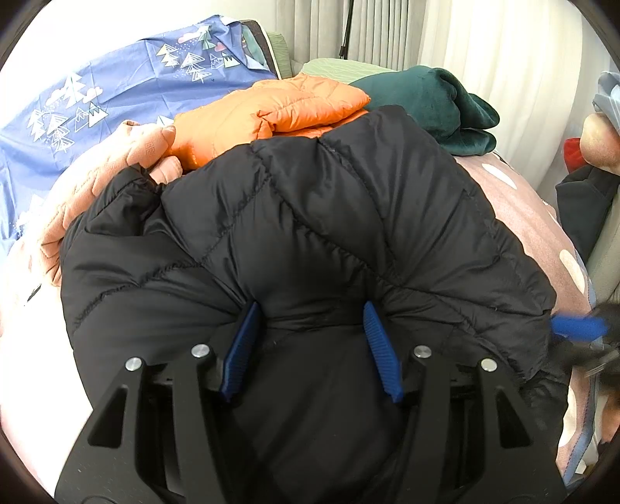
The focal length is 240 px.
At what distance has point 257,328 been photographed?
10.5 centimetres

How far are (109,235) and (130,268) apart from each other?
0.107 ft

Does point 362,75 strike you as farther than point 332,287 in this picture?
Yes

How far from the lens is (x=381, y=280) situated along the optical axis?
0.128 metres

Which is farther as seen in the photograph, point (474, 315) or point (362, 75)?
point (362, 75)

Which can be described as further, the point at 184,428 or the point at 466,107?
the point at 466,107

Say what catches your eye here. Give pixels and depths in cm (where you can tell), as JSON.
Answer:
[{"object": "folded orange puffer jacket", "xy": [279, 113], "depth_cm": 22.1}, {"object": "blue patterned sheet", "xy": [97, 97]}, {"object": "black quilted puffer jacket", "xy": [329, 217], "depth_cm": 12.1}, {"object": "peach garment", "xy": [94, 191]}, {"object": "dark green folded blanket", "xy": [434, 101], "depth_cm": 25.6}]

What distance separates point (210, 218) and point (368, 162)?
0.320 feet

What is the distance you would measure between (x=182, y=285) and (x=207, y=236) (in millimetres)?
30

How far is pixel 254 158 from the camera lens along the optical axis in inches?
5.16

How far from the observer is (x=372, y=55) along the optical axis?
82.4cm

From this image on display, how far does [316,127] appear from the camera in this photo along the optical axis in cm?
26.5

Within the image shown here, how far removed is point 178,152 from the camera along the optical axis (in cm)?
27.0

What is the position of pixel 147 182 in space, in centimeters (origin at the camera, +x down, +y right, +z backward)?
(-4.6, -11.8, -13.9)

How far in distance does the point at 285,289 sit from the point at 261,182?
5.8 centimetres

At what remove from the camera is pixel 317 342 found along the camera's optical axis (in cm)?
10.9

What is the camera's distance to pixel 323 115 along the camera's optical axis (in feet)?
0.831

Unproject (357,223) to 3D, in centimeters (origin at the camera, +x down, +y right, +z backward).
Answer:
(-1.2, 2.5, -12.4)
